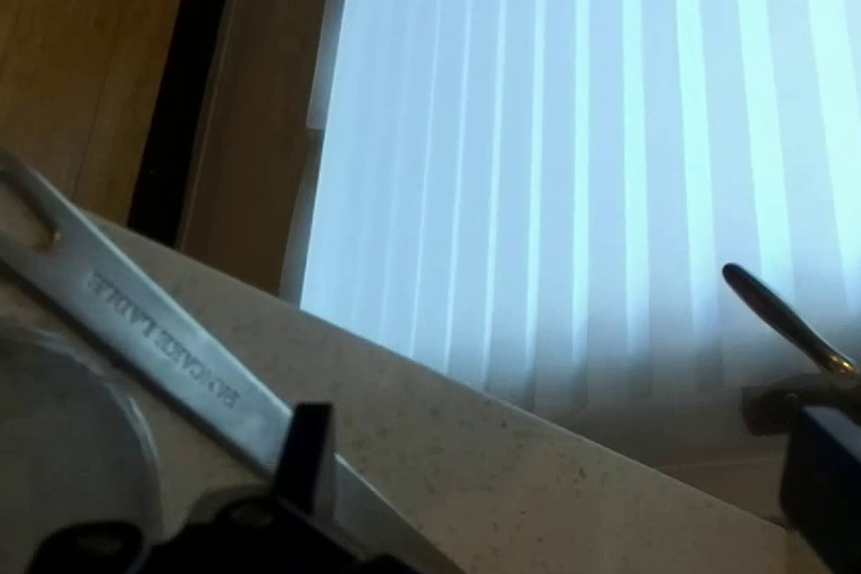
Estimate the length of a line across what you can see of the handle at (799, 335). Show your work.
Physical size: about 11.6 cm
Endpoints: (722, 268), (860, 388)
Apparent size = sqrt((860 - 722)^2 + (388 - 268)^2) = 183 px
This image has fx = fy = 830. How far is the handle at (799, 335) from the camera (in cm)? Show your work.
Depth = focal length * physical size / apparent size = 830 * 11.6 / 183 = 52.6 cm
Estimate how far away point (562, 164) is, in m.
0.762
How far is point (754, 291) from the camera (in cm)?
55.4
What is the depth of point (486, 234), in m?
0.797
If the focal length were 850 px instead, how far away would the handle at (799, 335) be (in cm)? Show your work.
Depth = focal length * physical size / apparent size = 850 * 11.6 / 183 = 53.9 cm
